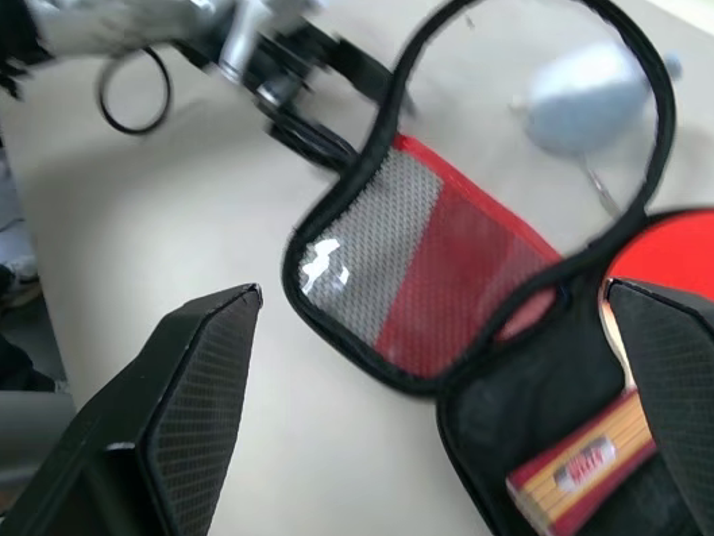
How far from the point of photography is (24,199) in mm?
362

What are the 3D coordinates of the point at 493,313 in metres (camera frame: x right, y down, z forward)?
(0.067, 0.023, 0.261)

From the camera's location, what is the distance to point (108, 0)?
28.2cm

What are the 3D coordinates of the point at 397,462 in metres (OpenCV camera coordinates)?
(0.020, 0.094, 0.260)

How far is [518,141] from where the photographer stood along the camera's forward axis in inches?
13.95

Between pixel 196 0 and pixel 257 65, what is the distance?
4.7cm

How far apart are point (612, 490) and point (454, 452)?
66 mm

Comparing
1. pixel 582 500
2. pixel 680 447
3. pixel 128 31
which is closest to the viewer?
pixel 680 447

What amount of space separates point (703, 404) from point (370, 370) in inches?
7.68

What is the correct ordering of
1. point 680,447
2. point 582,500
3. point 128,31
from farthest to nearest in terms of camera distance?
point 128,31 → point 582,500 → point 680,447

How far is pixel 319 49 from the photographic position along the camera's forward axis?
13.14 inches

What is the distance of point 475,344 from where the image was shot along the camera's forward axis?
0.833ft

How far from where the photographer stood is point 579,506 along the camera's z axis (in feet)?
0.694

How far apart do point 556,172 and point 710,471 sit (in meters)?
0.292

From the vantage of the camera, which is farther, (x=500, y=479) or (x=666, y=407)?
(x=500, y=479)

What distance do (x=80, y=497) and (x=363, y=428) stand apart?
0.221 m

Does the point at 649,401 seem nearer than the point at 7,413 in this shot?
Yes

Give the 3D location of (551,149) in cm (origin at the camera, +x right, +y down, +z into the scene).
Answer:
(12.9, -7.9, 34.7)

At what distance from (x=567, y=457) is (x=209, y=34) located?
0.294 m

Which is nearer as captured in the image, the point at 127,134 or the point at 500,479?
the point at 500,479

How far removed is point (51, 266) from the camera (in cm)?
34.0

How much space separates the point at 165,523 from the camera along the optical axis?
6.6 centimetres

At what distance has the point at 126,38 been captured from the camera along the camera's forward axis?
30.0cm
